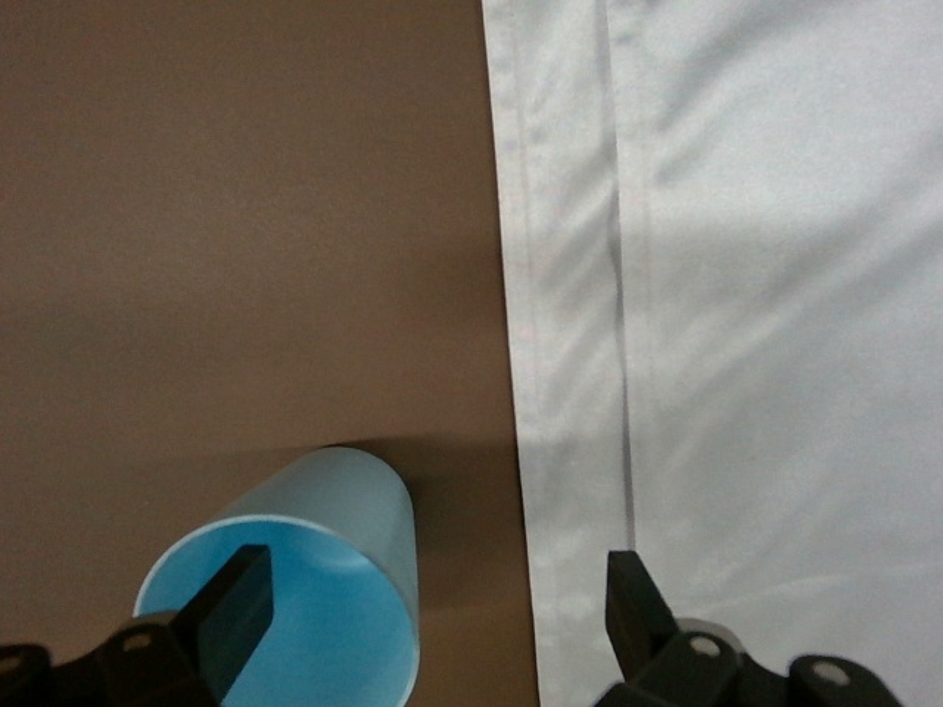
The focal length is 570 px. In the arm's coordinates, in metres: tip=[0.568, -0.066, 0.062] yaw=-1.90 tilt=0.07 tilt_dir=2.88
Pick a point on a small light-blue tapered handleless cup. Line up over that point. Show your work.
Small light-blue tapered handleless cup: at (332, 516)
Spot straight below the gripper: (449, 487)
Error right in the image: about -0.028 m
Error up in the image: about 0.021 m, ignoring height (the point only appears below the landing spot because of the viewpoint)
Image right, in the arm's axes = (cos(yaw), sin(yaw)) = (cos(-1.90), sin(-1.90)) = (-0.323, -0.946)
Image up, in the arm's axes = (-sin(yaw), cos(yaw)) = (0.946, -0.323)
Move = error right * image right + error up * image up = -0.028 * (-0.323, -0.946) + 0.021 * (0.946, -0.323) = (0.029, 0.020) m
New position = tip + move = (0.568, -0.066) + (0.029, 0.020) = (0.597, -0.046) m
Distance to move = sqrt(0.029^2 + 0.020^2) = 0.035 m
Lined up before the move (within 0.02 m)? 0.035 >= 0.02, so no
